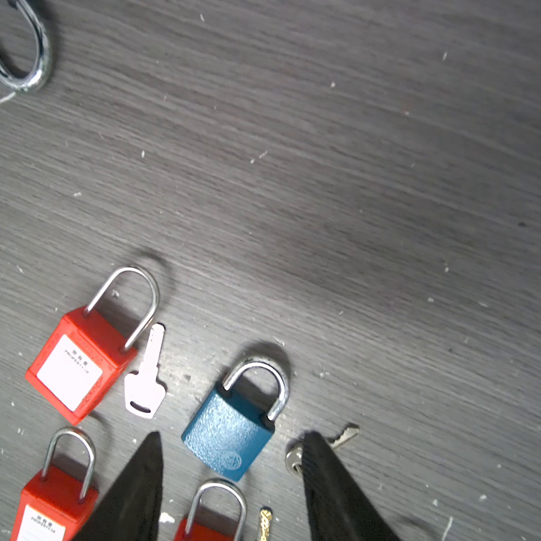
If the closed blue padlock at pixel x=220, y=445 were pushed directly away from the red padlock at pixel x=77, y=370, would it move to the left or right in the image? right
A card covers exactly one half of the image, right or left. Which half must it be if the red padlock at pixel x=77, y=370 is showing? right
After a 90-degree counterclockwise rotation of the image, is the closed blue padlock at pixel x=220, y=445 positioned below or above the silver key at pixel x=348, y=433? below
